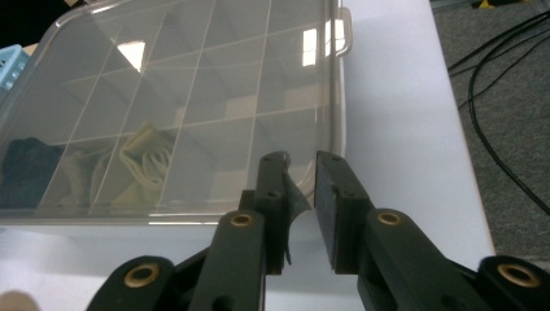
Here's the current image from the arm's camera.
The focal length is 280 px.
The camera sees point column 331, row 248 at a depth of 7.9 centimeters.
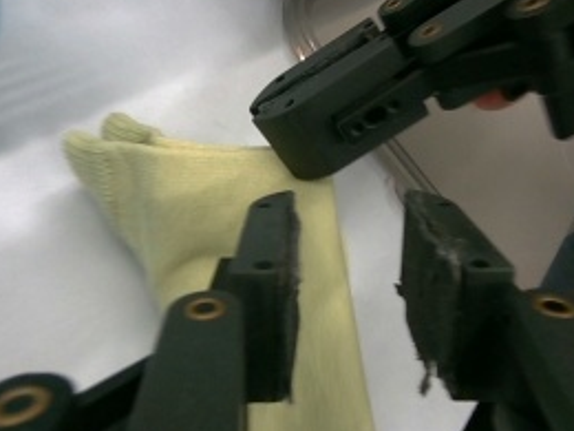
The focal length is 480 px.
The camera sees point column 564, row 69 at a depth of 9.5 centimeters.
